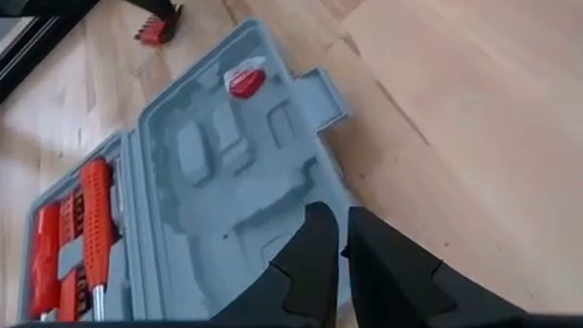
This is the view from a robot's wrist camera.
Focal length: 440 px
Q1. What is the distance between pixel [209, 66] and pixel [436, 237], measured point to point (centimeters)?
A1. Estimated: 19.8 cm.

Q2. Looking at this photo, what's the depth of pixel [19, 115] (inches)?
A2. Roughly 21.1 in.

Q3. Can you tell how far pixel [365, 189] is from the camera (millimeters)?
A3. The camera is 226 mm from pixel [365, 189].

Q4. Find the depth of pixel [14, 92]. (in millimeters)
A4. 581 mm.

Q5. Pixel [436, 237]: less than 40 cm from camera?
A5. Yes

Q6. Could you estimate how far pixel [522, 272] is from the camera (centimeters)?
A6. Roughly 17.1 cm from the viewpoint.

